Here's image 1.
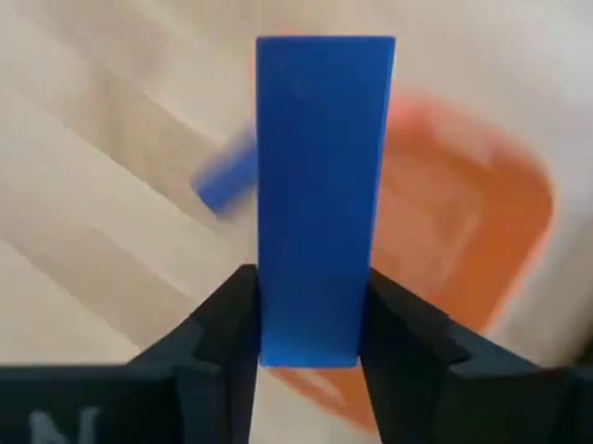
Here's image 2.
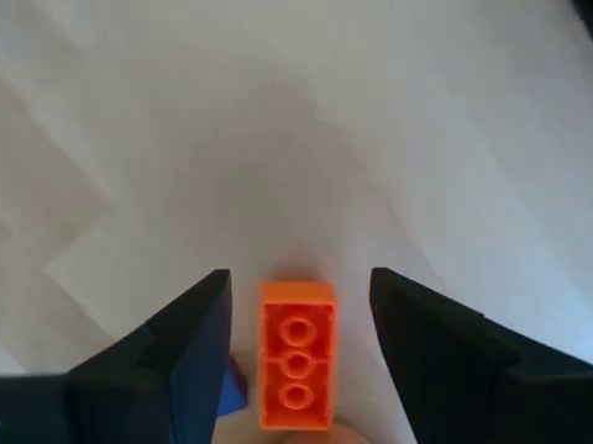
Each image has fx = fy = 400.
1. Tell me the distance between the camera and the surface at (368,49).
14.4 centimetres
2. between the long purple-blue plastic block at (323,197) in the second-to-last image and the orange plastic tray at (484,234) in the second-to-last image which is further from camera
the orange plastic tray
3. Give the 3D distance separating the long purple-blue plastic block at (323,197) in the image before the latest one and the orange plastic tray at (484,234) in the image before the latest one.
17.4 centimetres
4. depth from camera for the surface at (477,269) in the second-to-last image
22.4 centimetres
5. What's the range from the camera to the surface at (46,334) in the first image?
25.1 centimetres
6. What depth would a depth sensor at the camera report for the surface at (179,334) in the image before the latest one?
6.8 centimetres
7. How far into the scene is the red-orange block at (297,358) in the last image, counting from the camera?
15.4 centimetres
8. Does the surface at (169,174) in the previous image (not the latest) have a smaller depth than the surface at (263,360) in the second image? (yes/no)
no
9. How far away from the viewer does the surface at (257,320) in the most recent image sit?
16.9 centimetres
